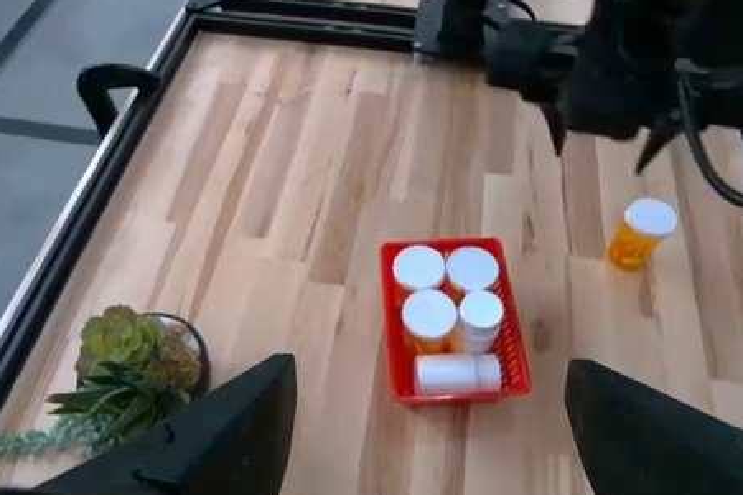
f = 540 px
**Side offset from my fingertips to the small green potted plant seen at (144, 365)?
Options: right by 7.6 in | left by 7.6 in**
left by 7.6 in

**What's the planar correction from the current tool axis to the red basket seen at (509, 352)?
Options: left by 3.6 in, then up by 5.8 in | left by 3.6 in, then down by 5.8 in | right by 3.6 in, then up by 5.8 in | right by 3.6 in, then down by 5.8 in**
right by 3.6 in, then down by 5.8 in

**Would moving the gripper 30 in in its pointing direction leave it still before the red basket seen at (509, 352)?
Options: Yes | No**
No

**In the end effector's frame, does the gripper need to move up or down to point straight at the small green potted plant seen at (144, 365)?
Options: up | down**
down

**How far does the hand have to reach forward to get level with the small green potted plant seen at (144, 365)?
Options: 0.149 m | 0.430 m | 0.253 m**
0.253 m

